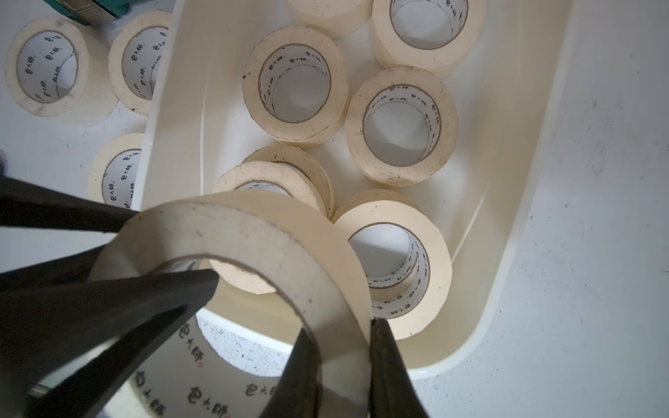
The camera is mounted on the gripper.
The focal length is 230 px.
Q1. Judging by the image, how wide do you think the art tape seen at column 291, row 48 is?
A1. Roughly 11.7 centimetres.

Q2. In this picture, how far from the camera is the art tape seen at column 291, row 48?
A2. I'd estimate 26.1 centimetres.

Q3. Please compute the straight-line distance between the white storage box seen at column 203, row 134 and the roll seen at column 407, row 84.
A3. Roughly 23.5 centimetres in a straight line.

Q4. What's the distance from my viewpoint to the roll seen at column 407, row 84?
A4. Looks like 24.9 centimetres.

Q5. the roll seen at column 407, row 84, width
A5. Maybe 11.6 centimetres.

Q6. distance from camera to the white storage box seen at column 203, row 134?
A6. Looks like 27.1 centimetres.

